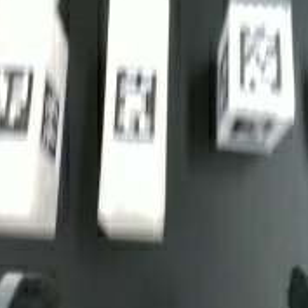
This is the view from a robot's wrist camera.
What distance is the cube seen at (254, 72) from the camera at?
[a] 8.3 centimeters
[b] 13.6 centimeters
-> b
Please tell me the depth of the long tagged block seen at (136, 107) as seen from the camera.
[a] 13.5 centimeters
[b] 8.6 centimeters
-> a
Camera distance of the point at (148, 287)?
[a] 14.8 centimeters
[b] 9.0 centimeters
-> a
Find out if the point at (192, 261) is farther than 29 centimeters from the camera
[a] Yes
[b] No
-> b
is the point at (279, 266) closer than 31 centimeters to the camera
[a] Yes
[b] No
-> a
